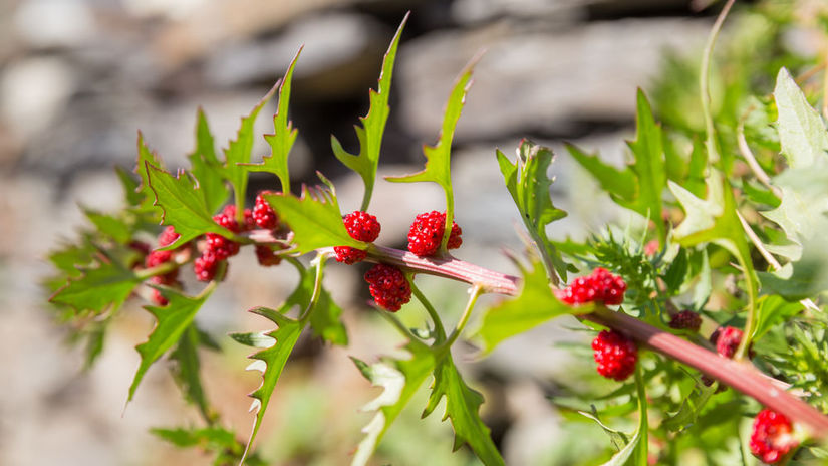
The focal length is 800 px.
[request] Looking at this photo, is the green foliage at (372, 126) or the clustered red seed at (594, 289) farther from where the picture was taken?
[reply] The green foliage.
[request] Please estimate how far the red fruit on branch at (432, 234) lies from the green leaf at (444, 150). (Unit: inches)
[reply] About 0.8 in.
[request] I'm curious how long the green leaf at (444, 150) is. (Unit: inches)
[reply] About 1.7 in.
[request] Which has the lower depth value, the red fruit on branch at (432, 234) or the red berry cluster at (160, 260)?
[reply] The red fruit on branch.
[request] Need to know how long the clustered red seed at (594, 289) is before moving on. (Unit: inches)
[reply] About 0.6 in.
[request] I'd like to know the width of the red fruit on branch at (432, 234). (Unit: inches)
[reply] About 0.5 in.
[request] Please, the length of the red berry cluster at (160, 260) (inches)?
[reply] About 0.9 in.
[request] Length of the green foliage at (372, 126) (inches)?
[reply] About 1.9 in.
